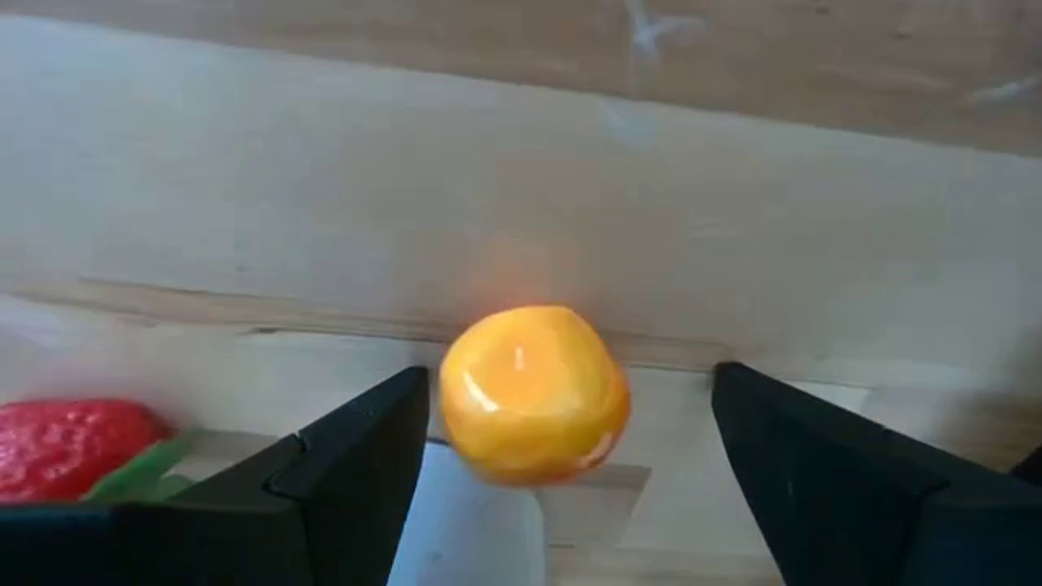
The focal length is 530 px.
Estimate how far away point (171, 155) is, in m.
0.08
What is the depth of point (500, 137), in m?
0.08
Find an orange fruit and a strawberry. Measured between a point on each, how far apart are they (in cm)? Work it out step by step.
Orange fruit: pixel (533, 393), depth ~ 7.9 cm
Strawberry: pixel (69, 446), depth ~ 9.9 cm
Difference across the image ~ 8.9 cm
Depth difference = 9.9 - 7.9 = 2.0 cm
Straight-line distance = sqrt(difference across the image**2 + depth difference**2) = sqrt(8.9**2 + 2.0**2) = 9.1 cm
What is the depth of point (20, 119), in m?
0.08
